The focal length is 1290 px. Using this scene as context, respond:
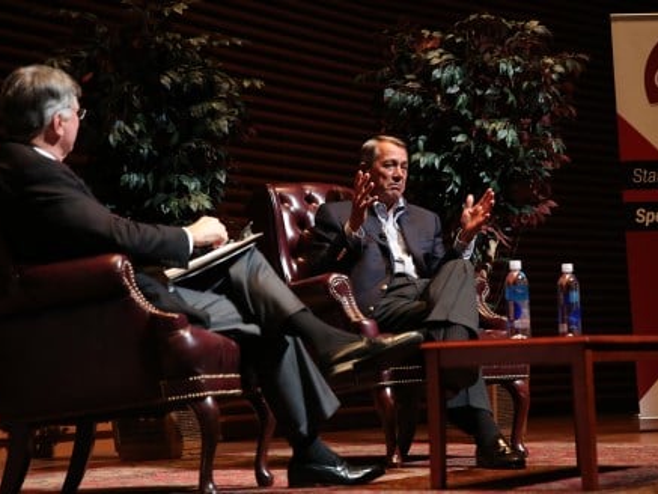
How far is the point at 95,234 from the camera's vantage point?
3378mm

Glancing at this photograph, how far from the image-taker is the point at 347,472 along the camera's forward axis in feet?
11.9

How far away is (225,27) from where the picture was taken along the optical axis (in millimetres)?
7443

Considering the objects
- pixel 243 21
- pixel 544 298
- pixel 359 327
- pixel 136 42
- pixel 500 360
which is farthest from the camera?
pixel 544 298

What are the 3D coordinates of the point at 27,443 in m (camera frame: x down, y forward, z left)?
(0.54, 3.54, 0.82)

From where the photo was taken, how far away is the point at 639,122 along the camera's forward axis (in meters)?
6.45

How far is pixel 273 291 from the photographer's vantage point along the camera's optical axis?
3.62 meters

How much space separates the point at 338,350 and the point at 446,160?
9.12 feet

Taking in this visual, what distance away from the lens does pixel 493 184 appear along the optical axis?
613 centimetres

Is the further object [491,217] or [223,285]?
[491,217]

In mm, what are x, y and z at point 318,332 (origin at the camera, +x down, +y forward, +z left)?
(234, 3544, 29)

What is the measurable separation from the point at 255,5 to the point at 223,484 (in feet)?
13.7

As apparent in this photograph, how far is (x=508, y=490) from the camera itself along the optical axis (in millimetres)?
3450

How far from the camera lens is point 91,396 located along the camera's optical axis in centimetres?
340

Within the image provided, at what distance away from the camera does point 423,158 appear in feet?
19.9

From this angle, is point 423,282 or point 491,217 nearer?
point 423,282

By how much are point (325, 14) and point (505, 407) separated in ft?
9.47

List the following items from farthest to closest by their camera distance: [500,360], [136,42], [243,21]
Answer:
[243,21] > [136,42] > [500,360]

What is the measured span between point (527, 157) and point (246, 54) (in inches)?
80.7

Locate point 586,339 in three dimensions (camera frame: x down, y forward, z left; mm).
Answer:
(238, 3307, -663)

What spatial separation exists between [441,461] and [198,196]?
7.81ft

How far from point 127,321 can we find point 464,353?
911 mm

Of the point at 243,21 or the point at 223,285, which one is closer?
the point at 223,285
